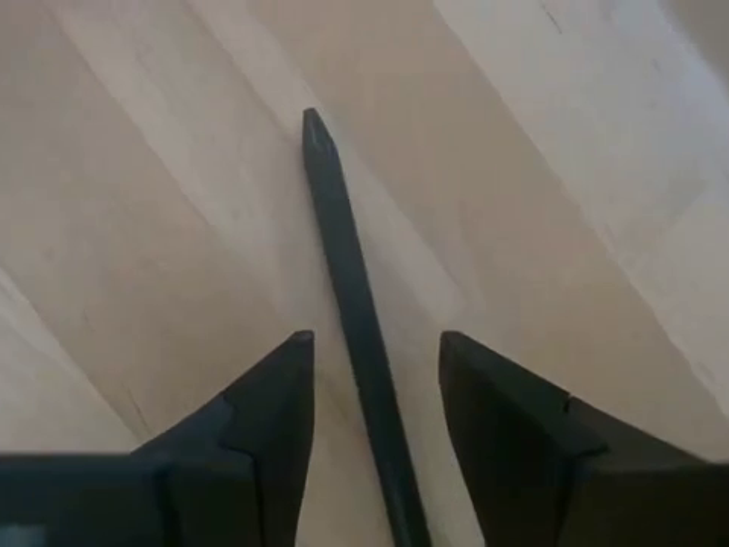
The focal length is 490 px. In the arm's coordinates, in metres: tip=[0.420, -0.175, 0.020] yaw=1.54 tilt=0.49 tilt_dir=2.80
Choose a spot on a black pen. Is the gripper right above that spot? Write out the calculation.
Black pen: at (350, 274)
Going straight down, the gripper lands at: (351, 348)
Offset right in the picture: about -0.001 m
Offset up in the picture: about 0.020 m
Picture right, in the arm's axes = (cos(yaw), sin(yaw)) = (cos(1.54), sin(1.54)) = (0.031, 1.000)
Picture up, in the arm's axes = (-sin(yaw), cos(yaw)) = (-1.000, 0.031)
Move = offset right * picture right + offset up * picture up = -0.001 * (0.031, 1.000) + 0.020 * (-1.000, 0.031) = (-0.020, 0.000) m
Target = tip + move = (0.420, -0.175) + (-0.020, 0.000) = (0.400, -0.175) m
Distance to move = sqrt((-0.020)^2 + 0.000^2) = 0.02000 m
Lined up (within 0.02 m)? 0.02000 >= 0.02, so no
